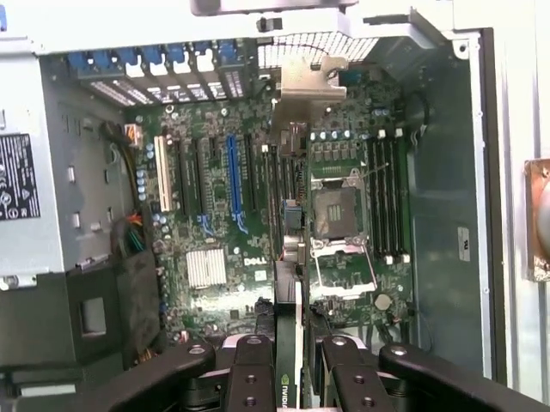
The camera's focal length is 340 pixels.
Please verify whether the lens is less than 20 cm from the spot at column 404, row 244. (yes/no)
no
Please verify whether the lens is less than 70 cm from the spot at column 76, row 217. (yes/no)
yes
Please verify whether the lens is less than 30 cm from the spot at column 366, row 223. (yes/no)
no
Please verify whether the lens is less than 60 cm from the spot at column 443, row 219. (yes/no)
yes
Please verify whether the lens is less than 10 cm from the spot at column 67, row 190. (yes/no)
no
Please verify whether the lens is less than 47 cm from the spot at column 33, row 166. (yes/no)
yes
